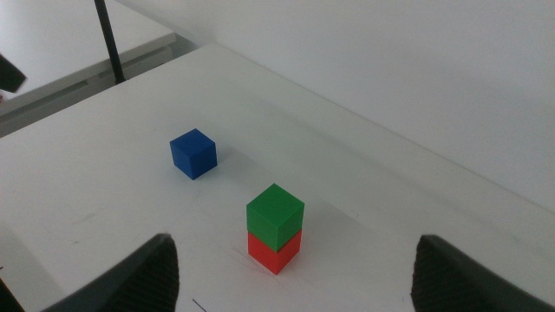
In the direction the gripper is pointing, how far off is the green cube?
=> 12.2 inches
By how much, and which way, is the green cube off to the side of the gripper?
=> left 0.4 inches
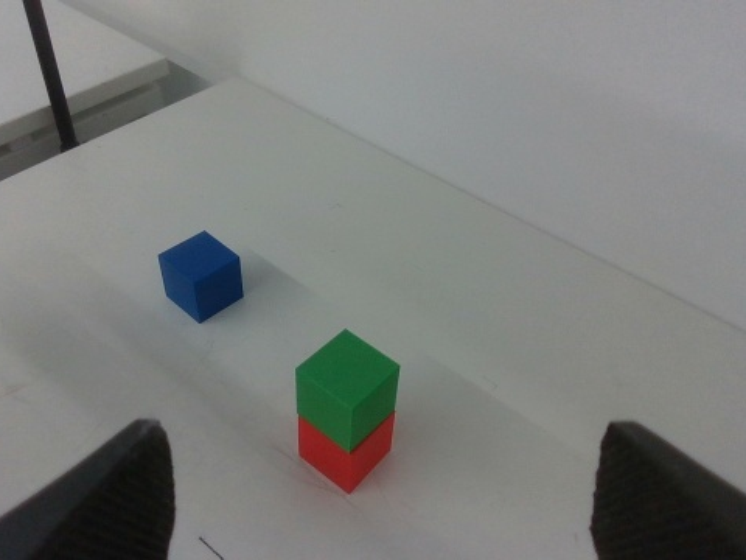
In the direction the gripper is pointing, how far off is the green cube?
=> 12.2 inches
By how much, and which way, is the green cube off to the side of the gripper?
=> left 0.4 inches
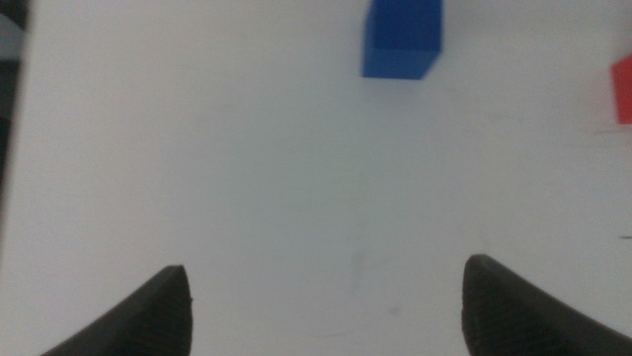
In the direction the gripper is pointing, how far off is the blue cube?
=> 8.8 inches
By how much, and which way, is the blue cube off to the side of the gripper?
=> right 2.2 inches
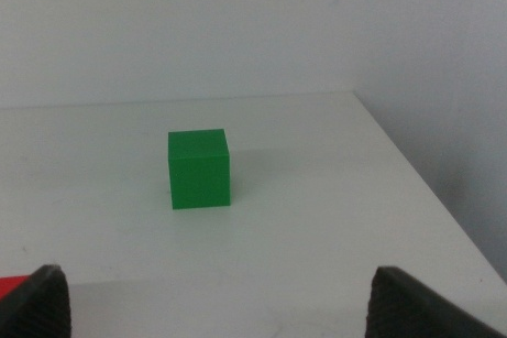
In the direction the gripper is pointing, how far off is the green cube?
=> 11.1 inches
